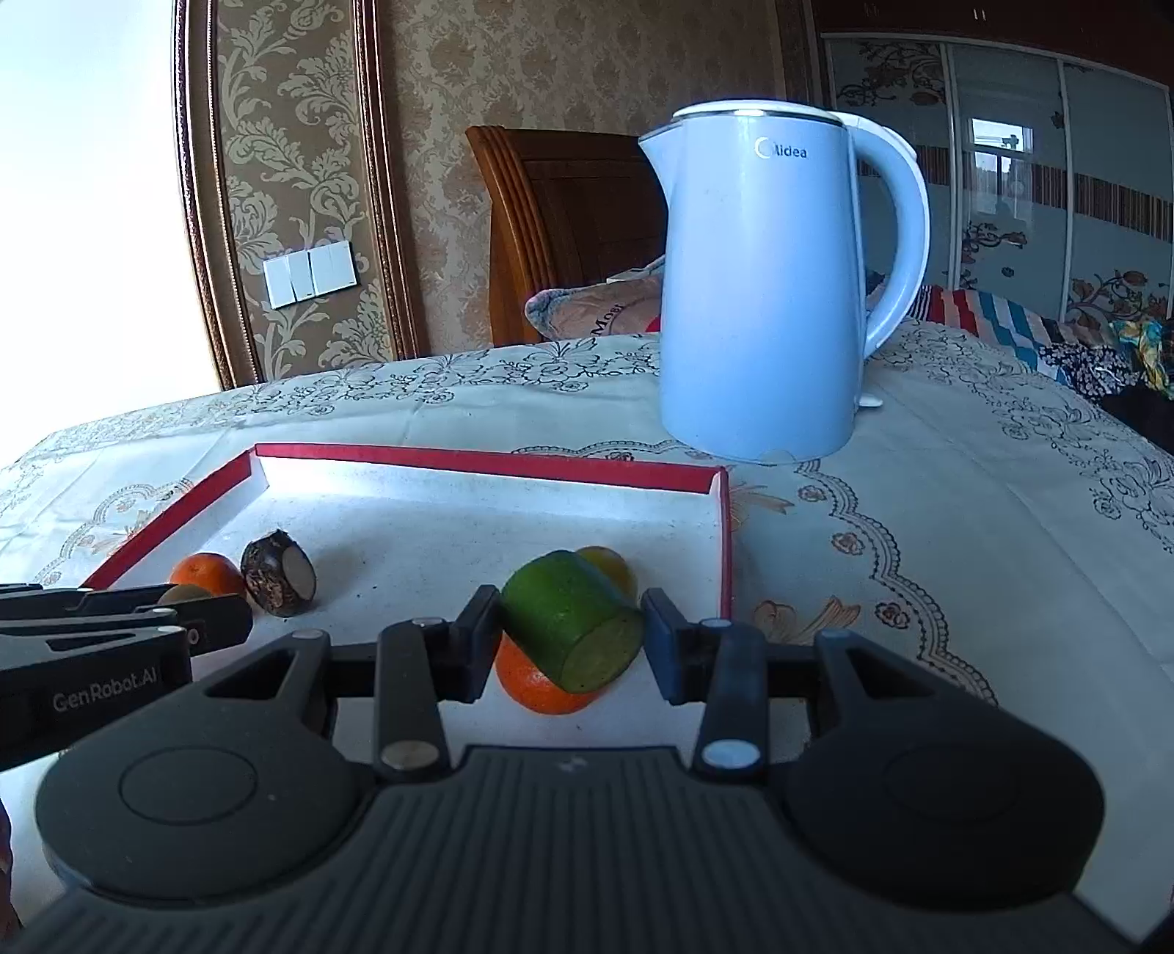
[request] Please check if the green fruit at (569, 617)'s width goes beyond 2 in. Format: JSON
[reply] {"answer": false}
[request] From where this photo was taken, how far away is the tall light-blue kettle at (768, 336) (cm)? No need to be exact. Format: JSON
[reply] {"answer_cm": 32}
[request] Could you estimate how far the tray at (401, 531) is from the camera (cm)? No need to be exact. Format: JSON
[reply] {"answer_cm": 30}
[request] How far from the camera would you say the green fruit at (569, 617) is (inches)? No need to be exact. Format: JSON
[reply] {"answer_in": 5}
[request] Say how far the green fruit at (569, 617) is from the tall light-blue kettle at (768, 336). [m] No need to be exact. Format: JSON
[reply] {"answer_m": 0.26}
